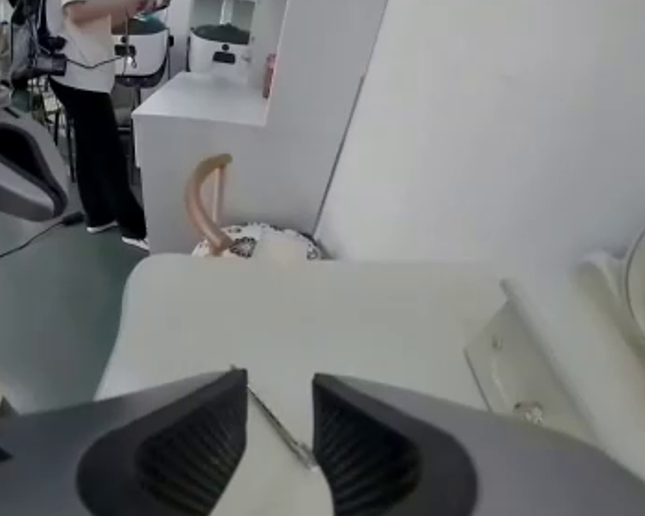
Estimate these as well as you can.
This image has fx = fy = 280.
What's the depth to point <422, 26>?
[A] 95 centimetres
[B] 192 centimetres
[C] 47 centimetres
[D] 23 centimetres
C

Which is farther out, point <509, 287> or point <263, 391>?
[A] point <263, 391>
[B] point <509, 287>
B

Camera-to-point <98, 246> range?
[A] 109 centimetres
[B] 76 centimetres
A

